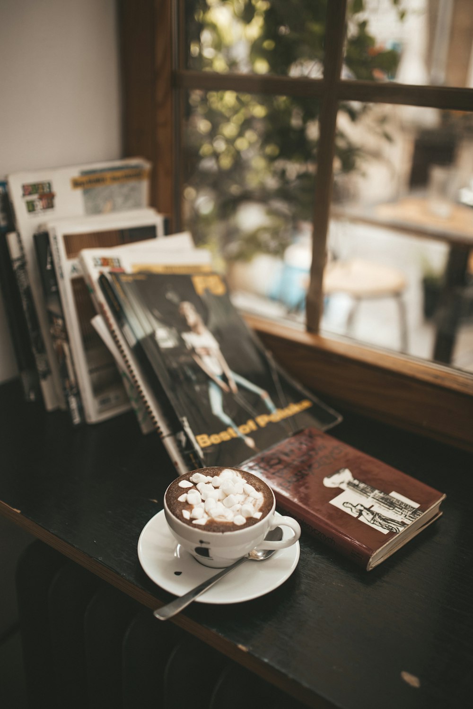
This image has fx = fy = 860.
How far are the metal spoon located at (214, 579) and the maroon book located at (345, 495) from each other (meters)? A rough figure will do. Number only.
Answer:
0.18
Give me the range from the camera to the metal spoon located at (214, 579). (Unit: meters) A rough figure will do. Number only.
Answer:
0.75
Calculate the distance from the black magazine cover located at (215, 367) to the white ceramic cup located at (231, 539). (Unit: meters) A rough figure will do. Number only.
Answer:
0.31
